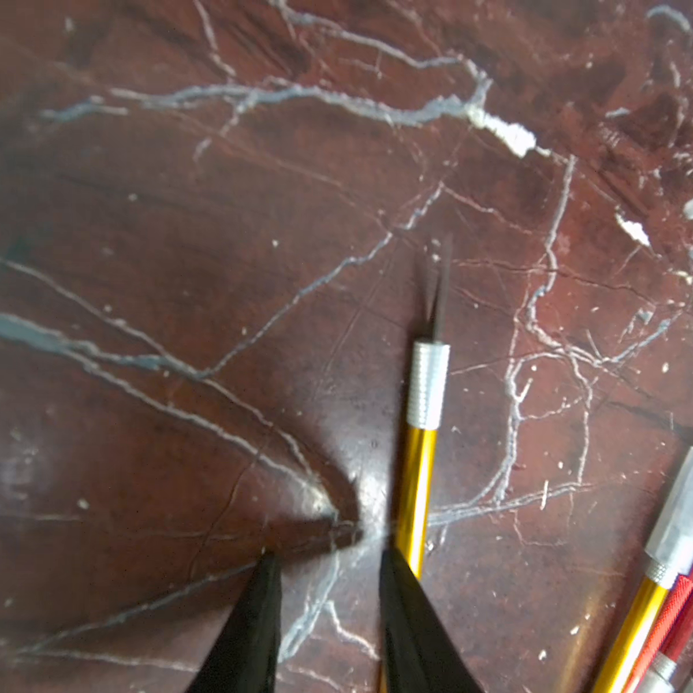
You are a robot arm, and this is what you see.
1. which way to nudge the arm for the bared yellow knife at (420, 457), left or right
Right.
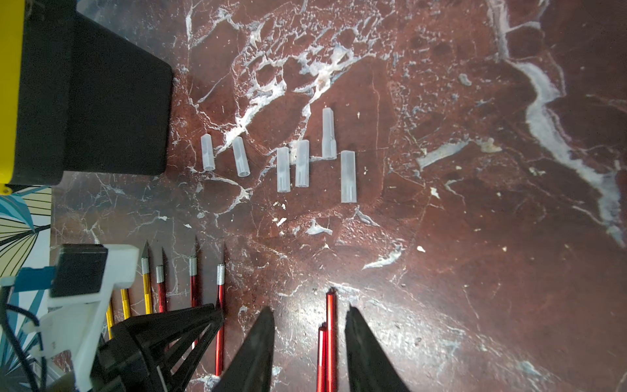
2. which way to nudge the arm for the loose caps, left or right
Left.
